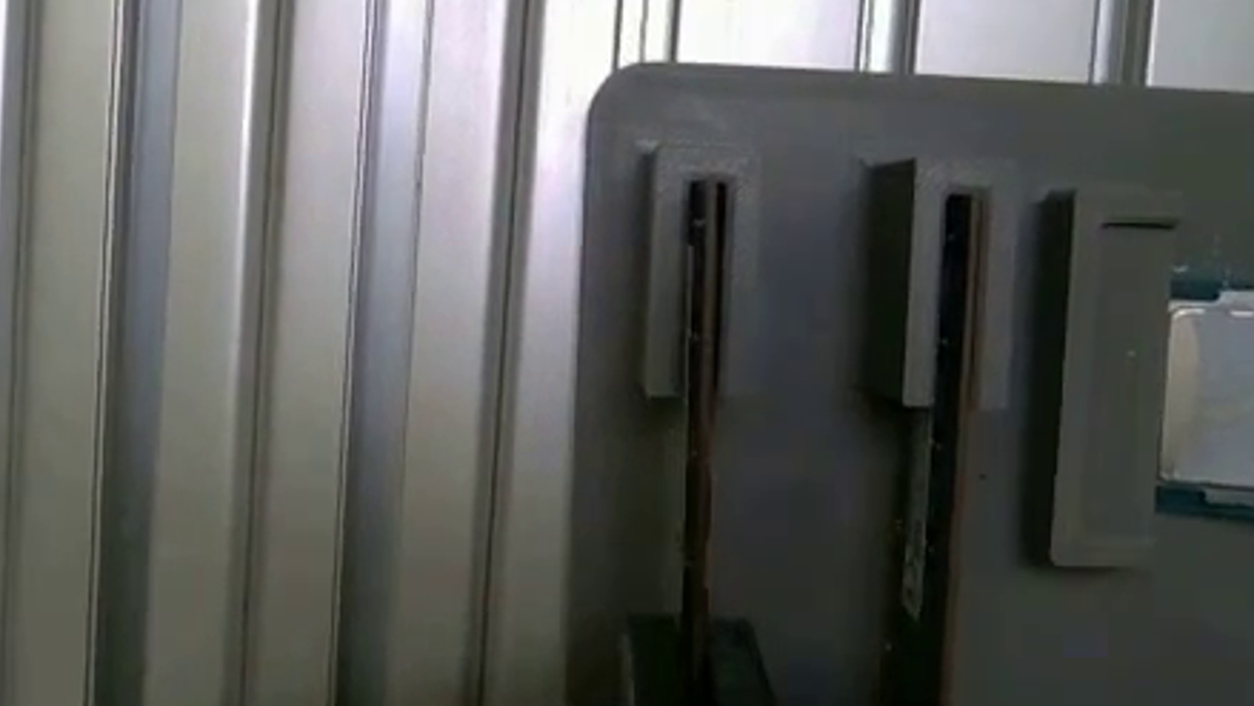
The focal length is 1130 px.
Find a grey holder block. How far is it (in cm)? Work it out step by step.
Pixel: (1109, 232)
Endpoints: (1096, 568), (1113, 188)
Span in pixels = √((1113 - 1096)² + (568 - 188)²) = 380 px
True span ≈ 5.8 cm
Depth = focal length · true span / span in pixels = 1130 · 5.8 / 380 = 17.2 cm
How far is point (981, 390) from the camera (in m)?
0.16
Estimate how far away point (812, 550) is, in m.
0.18
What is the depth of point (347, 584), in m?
0.18
